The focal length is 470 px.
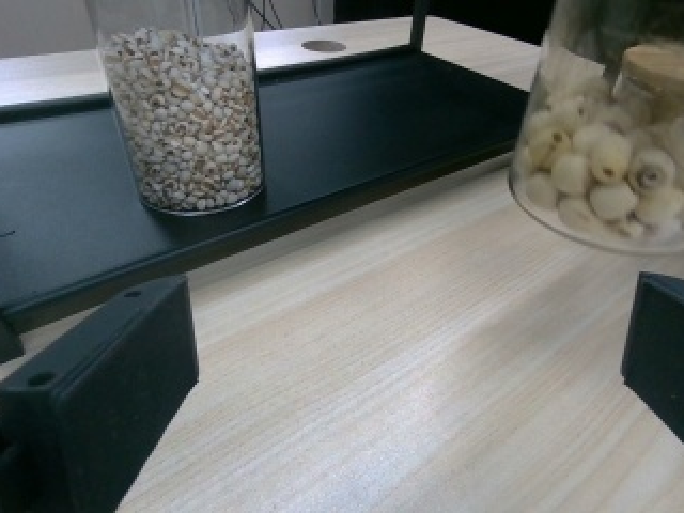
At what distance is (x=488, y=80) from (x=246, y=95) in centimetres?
29.4

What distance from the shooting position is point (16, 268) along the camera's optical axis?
19.8 cm

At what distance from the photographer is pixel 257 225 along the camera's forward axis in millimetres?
215

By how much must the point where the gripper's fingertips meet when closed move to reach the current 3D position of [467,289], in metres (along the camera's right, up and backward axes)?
(0.040, -0.008, -0.096)

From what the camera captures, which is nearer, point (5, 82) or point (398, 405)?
point (398, 405)

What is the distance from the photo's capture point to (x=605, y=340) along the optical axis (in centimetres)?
18.6

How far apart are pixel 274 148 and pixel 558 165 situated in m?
0.20

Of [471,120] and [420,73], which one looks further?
[420,73]

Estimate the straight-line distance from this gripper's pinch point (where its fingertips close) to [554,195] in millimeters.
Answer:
57

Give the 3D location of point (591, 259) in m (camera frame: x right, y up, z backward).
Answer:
(0.128, -0.002, -0.230)

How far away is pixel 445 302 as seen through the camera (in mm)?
202

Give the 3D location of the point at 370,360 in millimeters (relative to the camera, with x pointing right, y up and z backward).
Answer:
(11, -39, -175)

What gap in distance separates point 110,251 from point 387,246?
0.13 meters

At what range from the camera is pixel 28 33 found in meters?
1.51

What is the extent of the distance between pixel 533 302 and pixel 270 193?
0.14 m

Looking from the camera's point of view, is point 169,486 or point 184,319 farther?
point 169,486

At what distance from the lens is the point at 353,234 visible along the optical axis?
24.1cm

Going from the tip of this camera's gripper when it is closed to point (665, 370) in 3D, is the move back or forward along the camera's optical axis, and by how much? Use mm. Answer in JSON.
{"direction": "back", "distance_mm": 37}

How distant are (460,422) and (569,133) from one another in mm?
98

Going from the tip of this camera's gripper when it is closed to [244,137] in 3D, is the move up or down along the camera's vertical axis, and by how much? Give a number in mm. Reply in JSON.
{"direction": "up", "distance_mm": 63}

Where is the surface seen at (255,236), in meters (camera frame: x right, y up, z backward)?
(-0.041, 0.010, -0.225)

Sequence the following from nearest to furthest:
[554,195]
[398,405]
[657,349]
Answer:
1. [657,349]
2. [554,195]
3. [398,405]

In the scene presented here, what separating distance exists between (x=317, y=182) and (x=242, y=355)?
11.9 cm

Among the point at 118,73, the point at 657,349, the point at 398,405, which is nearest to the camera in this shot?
the point at 657,349

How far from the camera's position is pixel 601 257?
0.23 meters

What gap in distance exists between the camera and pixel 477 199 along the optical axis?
0.27 meters

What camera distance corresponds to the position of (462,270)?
0.22 metres
